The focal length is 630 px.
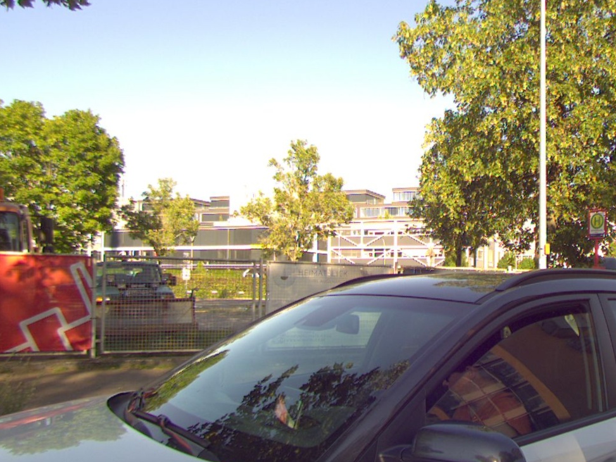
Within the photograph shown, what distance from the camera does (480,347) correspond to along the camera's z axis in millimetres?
3561

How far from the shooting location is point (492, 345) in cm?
359

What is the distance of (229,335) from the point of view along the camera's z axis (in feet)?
9.17

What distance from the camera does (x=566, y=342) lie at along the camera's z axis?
132 inches

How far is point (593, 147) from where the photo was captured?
17617 millimetres

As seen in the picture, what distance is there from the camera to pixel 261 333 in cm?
258
